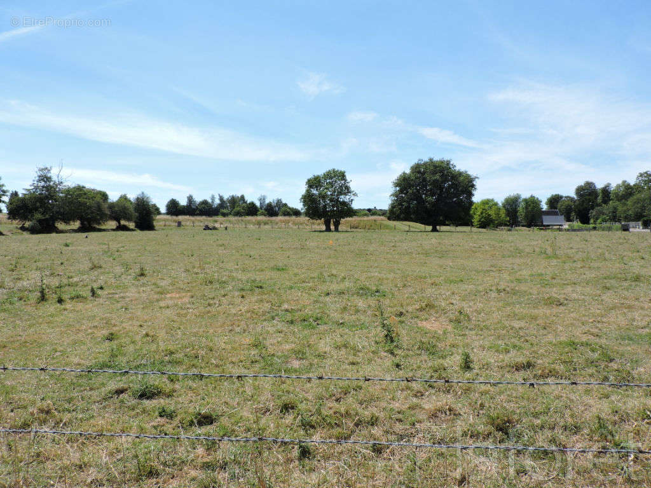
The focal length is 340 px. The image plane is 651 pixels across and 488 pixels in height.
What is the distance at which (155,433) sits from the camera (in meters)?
4.49

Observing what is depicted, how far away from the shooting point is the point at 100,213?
63281 mm

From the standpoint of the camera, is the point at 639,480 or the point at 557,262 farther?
the point at 557,262

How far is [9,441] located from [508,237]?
146 ft

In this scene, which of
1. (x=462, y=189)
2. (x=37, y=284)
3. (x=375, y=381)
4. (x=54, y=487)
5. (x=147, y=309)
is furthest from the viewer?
(x=462, y=189)

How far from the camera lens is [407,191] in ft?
209

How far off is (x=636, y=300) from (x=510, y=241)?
25791 millimetres

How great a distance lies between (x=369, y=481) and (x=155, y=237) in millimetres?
41915

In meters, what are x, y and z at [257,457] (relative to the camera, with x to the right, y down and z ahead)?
(-0.81, 2.53, 4.01)

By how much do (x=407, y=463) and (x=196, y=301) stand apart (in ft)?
29.0

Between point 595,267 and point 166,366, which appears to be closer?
point 166,366

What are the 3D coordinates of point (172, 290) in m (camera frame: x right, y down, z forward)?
(-5.72, 1.72, 12.66)

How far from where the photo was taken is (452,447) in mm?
3635

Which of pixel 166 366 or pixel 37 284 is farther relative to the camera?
pixel 37 284

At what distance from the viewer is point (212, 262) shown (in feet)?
62.8

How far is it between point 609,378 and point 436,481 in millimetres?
4257

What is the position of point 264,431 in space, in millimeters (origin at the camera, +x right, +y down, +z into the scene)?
(-810, 2479, 4469)

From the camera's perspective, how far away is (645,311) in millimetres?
9523

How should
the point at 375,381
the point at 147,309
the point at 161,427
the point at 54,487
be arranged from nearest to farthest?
the point at 54,487 < the point at 161,427 < the point at 375,381 < the point at 147,309

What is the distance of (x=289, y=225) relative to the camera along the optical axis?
79438mm

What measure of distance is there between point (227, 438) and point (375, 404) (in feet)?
7.58

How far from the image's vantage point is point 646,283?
43.0ft

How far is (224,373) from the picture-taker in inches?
241
